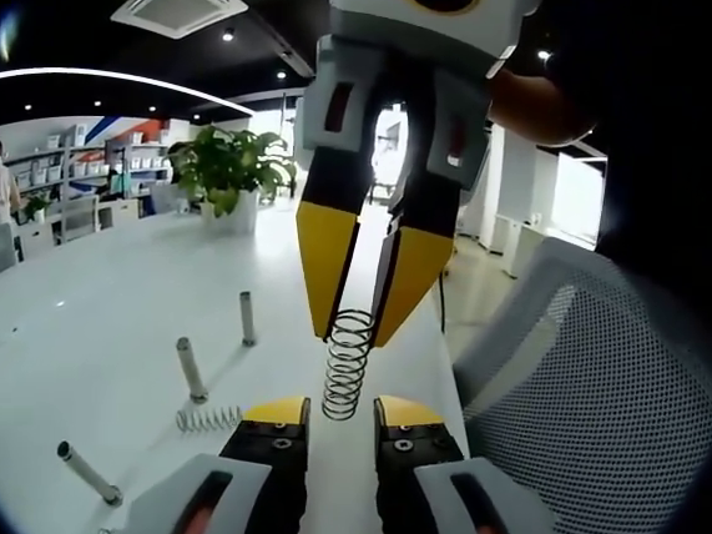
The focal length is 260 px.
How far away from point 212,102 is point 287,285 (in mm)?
6482

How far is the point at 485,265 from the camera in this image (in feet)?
12.232

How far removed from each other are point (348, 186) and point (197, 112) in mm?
7221

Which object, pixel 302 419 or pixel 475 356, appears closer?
pixel 302 419

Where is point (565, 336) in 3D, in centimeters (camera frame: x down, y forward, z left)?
(5.3, 15.8, -17.0)

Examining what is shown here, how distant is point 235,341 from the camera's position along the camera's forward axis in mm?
252

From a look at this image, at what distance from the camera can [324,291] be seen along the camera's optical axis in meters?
0.088

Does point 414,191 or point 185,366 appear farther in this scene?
point 185,366

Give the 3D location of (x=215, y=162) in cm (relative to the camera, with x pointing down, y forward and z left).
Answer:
(-28.8, 60.6, 38.0)

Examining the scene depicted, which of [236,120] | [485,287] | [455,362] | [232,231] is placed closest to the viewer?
[455,362]

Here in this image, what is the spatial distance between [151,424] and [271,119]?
20.751 feet

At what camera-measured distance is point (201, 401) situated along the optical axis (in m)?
0.167

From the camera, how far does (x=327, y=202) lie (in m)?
0.085

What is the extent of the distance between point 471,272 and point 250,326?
3449mm

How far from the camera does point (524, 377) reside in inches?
6.96

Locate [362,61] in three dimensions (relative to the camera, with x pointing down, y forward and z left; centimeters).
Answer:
(-8.7, 8.7, -0.3)

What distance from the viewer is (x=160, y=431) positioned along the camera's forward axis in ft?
0.412

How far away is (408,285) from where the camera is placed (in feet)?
0.294

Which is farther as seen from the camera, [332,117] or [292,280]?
[292,280]

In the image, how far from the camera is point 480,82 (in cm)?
9.2

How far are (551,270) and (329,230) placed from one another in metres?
0.213

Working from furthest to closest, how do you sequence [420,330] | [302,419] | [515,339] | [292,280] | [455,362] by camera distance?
[292,280] → [420,330] → [455,362] → [515,339] → [302,419]

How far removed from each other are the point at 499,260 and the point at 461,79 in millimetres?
4662
